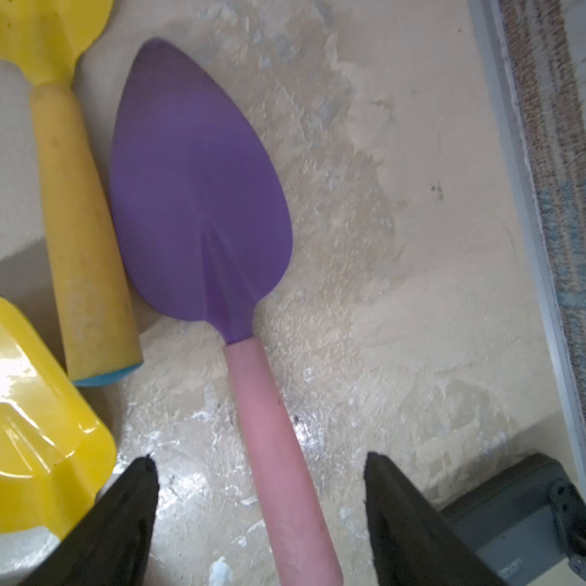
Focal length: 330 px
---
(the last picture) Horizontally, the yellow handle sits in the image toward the left.
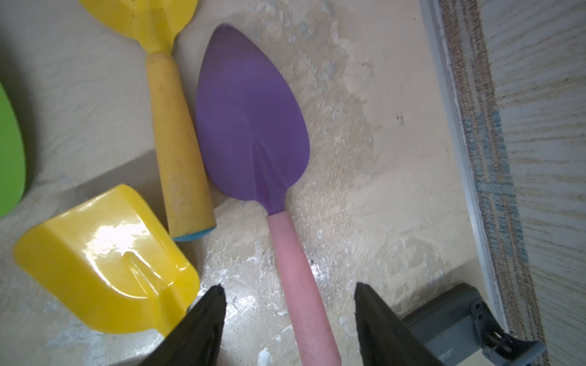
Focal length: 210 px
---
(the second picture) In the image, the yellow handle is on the left.
